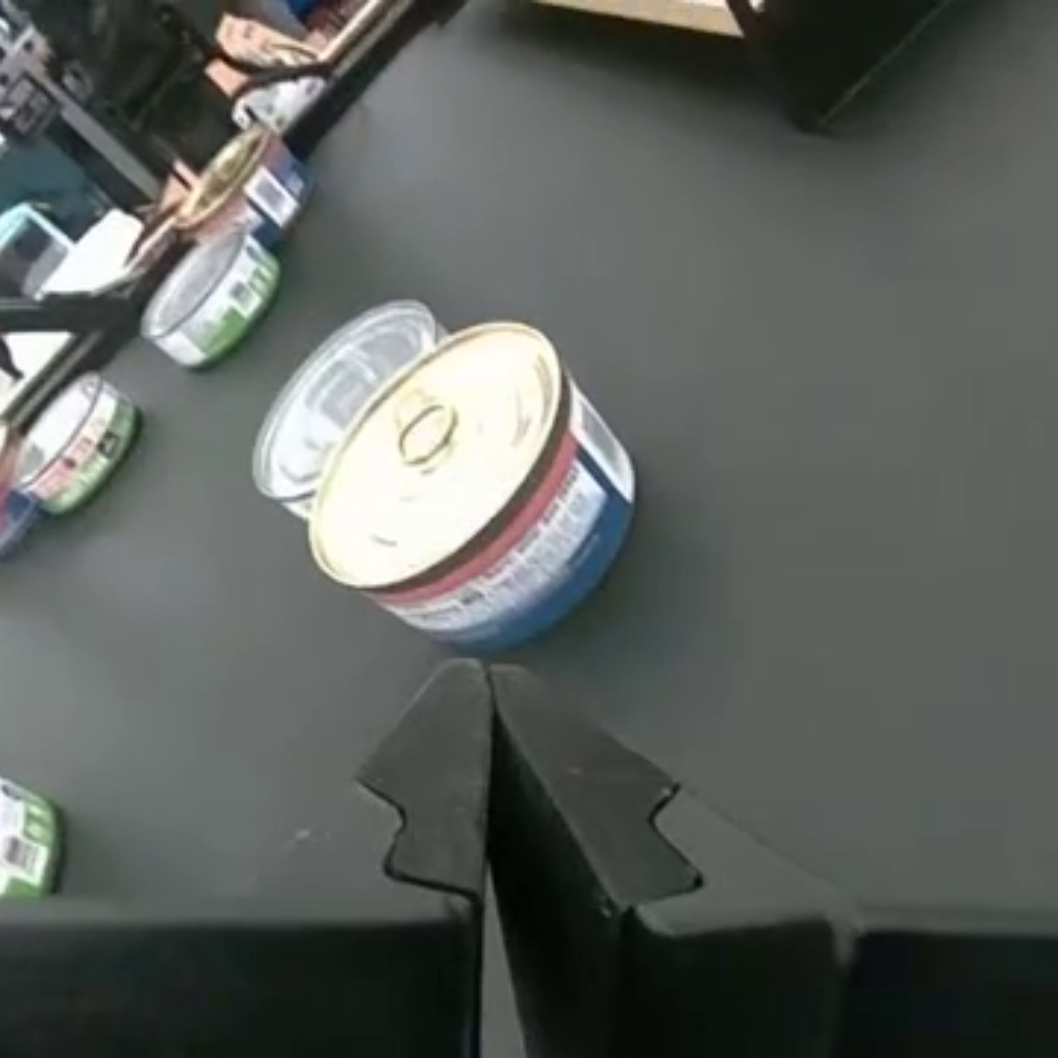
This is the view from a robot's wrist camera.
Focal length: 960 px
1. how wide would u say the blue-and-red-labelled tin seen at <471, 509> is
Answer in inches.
2.8 inches
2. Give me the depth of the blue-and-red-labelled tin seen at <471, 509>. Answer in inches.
9.1 inches
